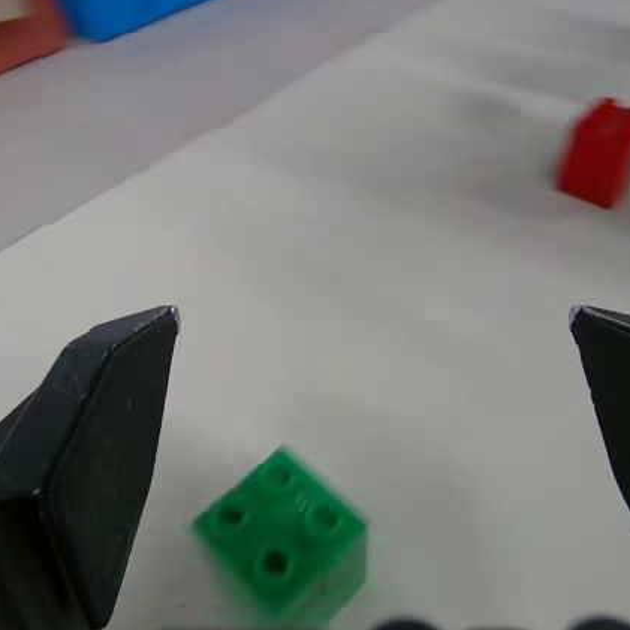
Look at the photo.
Which object, the green cube at (283,539) or the red cube at (603,153), has more distance to the camera? Answer: red cube
Not the length, the width: how wide is the green cube at (283,539)? Use centimeters. Just the number. Answer: 3.1
What is the distance between the red cube at (603,153) and the green cube at (283,539), measured point to point? Use centimeters. Just the number. Answer: 22.4
